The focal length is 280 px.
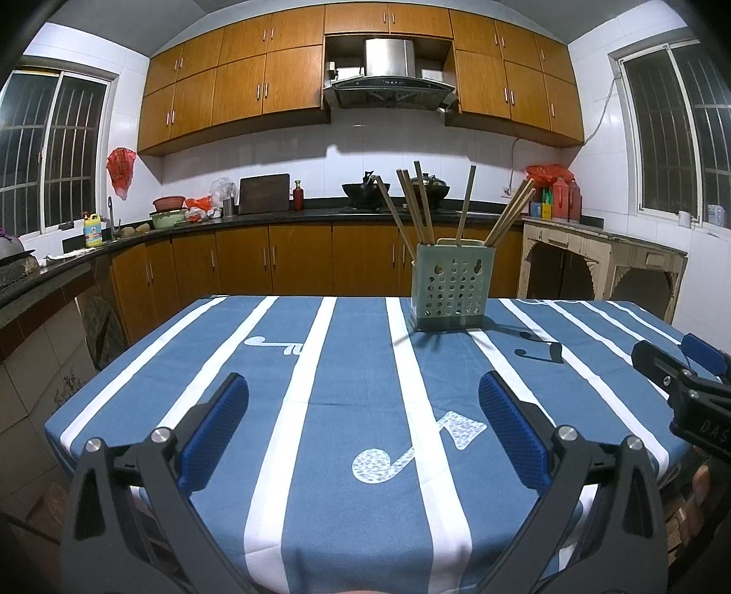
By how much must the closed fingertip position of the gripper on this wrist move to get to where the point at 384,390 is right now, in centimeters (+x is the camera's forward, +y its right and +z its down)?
(18.5, 2.4, 7.3)

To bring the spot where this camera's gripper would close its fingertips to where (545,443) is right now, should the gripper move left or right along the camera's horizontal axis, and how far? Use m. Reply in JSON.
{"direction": "right", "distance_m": 0.051}

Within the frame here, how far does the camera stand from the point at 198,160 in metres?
1.957

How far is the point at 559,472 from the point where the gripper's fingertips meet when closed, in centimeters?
9.7

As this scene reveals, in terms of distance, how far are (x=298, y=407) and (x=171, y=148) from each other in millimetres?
2611

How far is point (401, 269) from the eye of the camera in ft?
5.449

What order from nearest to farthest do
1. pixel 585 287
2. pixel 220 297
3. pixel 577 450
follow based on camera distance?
pixel 577 450, pixel 220 297, pixel 585 287

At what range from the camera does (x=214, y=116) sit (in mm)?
1510

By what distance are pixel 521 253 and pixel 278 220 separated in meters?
1.526

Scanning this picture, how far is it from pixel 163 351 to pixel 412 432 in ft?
1.287

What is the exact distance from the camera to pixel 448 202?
2065mm

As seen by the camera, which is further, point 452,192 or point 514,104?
point 452,192

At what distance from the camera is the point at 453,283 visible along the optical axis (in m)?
0.441

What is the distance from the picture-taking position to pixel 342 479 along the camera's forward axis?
197 mm

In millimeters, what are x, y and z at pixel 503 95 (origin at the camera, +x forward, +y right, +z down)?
(1430, 990, -1445)

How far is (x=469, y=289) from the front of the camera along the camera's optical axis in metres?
0.448

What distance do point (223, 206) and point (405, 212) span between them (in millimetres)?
1472

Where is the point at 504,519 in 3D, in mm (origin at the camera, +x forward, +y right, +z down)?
(144, 107, 169)

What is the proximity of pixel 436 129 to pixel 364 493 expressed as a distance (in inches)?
91.55

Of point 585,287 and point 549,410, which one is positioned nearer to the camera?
point 549,410

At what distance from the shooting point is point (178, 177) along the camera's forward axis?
78.60 inches

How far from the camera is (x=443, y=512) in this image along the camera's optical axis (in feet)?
0.529

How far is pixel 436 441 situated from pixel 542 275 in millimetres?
1844

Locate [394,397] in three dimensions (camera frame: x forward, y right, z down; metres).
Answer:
(0.304, 0.033, 0.112)

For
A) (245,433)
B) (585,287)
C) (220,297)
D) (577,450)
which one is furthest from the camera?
(585,287)

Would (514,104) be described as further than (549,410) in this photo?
Yes

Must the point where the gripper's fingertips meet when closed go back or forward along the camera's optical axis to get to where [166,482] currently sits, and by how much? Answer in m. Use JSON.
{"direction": "back", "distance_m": 0.087}
